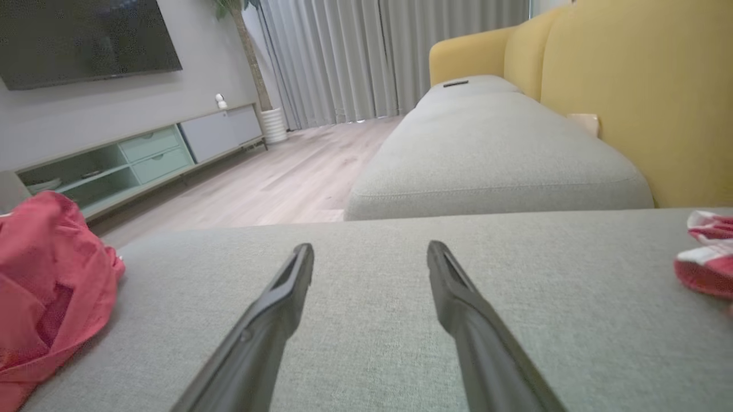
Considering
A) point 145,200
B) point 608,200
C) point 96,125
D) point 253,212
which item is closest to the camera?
point 608,200

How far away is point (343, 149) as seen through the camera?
2.426 meters

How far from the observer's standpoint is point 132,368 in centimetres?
22.0

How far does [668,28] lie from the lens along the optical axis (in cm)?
43.3

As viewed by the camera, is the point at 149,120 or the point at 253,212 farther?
the point at 149,120

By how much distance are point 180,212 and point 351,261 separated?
191.7cm

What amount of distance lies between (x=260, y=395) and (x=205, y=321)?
9.08 inches

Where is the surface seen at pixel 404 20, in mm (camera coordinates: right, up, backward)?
(418, 2293, -3063)

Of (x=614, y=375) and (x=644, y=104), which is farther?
(x=644, y=104)

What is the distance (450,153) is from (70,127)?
2.419 metres

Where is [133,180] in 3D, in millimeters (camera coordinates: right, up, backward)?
(-1551, 322, -1838)

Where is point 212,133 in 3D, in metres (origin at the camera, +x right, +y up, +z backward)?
(-1.308, 0.813, -2.372)

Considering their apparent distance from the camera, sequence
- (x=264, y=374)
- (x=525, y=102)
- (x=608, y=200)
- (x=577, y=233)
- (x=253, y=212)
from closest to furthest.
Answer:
(x=264, y=374) < (x=577, y=233) < (x=608, y=200) < (x=525, y=102) < (x=253, y=212)

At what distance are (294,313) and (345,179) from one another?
1.687 m

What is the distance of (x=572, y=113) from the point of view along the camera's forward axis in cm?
86.6

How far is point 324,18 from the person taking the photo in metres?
3.256

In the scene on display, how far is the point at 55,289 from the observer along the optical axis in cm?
25.5

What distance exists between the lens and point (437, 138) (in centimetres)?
71.3

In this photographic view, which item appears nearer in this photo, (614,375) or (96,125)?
(614,375)

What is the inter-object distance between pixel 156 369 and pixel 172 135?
2.371m

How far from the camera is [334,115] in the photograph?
3813mm

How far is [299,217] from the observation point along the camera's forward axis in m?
1.367

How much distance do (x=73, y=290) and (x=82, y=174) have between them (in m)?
2.044
